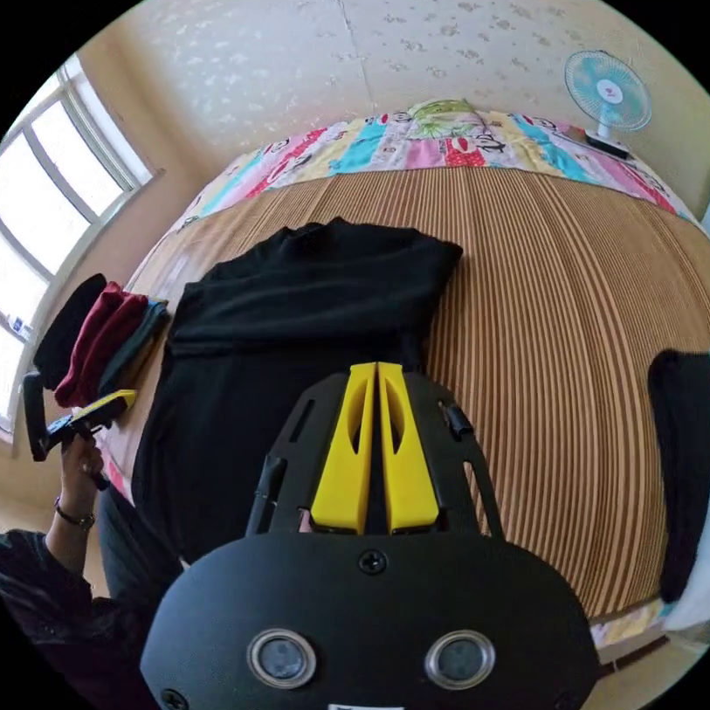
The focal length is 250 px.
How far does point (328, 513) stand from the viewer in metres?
0.06

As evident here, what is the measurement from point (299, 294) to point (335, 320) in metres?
0.08

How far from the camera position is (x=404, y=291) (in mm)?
287

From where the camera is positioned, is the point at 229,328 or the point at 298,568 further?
the point at 229,328

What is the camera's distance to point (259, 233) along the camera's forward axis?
52.7 cm

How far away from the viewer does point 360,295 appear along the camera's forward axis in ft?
1.00

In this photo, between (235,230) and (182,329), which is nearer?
(182,329)

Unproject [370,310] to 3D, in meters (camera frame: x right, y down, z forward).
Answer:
(0.018, -0.052, 0.284)

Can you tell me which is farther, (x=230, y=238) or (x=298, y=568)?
(x=230, y=238)

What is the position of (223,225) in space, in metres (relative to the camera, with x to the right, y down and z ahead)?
(-0.411, -0.402, 0.652)

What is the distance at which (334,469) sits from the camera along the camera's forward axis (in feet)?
0.23

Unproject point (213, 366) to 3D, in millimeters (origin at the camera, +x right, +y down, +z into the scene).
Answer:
(-219, 14, 347)

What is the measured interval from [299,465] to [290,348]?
0.25 meters

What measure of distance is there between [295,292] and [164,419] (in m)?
0.30

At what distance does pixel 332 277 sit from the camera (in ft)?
1.12

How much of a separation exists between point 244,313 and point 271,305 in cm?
5.0

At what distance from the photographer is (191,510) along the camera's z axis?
250mm

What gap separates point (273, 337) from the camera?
0.32 m

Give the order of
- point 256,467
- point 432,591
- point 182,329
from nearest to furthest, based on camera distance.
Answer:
1. point 432,591
2. point 256,467
3. point 182,329

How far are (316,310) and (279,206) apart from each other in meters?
0.45

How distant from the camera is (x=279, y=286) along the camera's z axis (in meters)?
0.36

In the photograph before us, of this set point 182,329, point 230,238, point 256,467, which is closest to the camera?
point 256,467

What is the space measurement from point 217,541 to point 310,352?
26.6cm
